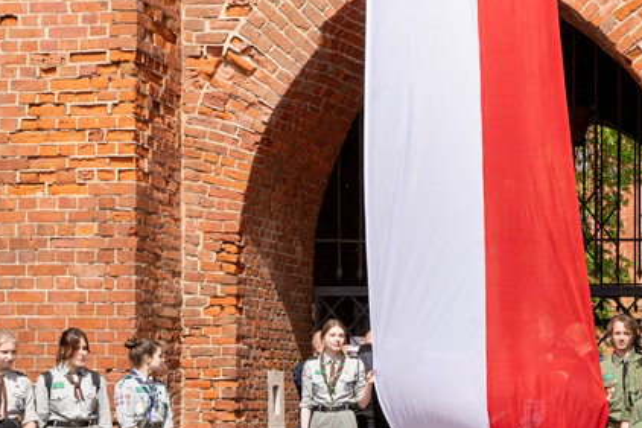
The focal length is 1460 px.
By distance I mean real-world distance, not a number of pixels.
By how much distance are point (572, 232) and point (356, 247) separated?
217 inches

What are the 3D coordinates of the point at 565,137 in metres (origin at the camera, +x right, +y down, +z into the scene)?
(1.21, -0.38, 7.22)

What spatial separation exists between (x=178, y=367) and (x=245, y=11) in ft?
8.37

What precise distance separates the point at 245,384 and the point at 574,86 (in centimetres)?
503

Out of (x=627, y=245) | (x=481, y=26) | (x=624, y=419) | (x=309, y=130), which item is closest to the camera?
(x=481, y=26)

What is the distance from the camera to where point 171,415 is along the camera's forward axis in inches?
364

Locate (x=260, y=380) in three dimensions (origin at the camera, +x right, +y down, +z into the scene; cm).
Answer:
(-44, 122, 1080)

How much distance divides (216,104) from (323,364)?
6.84 ft

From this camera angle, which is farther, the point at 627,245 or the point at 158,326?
the point at 627,245

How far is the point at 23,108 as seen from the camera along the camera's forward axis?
9.77m

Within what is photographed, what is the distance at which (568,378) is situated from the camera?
7.02m

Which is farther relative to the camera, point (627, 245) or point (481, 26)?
point (627, 245)

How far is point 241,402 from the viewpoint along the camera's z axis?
34.1ft

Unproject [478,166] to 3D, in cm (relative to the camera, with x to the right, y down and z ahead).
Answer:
(73, -22, 679)

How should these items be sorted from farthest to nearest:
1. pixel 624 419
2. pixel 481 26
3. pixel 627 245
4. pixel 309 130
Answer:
pixel 627 245 > pixel 309 130 > pixel 624 419 > pixel 481 26

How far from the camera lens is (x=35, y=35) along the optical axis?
9795mm

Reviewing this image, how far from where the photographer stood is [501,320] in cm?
678

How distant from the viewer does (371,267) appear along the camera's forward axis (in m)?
6.73

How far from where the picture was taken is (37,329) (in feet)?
31.3

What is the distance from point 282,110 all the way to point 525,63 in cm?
365

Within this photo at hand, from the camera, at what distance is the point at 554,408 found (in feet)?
22.8

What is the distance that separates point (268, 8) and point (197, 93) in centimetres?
79
